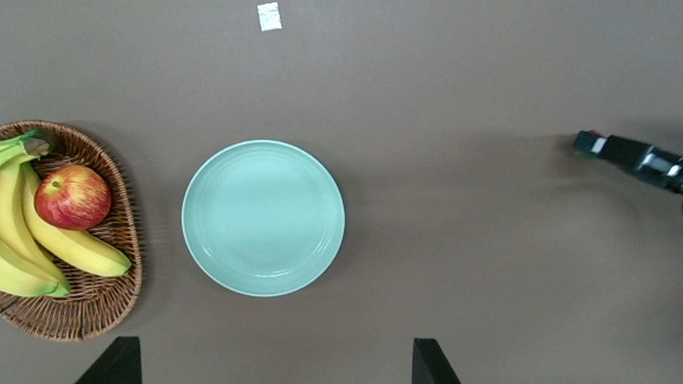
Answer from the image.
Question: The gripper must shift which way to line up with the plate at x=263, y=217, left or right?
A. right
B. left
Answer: B

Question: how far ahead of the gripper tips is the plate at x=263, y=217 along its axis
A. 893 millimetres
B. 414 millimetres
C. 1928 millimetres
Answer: B

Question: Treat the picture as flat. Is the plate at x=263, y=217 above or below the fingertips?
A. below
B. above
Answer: B

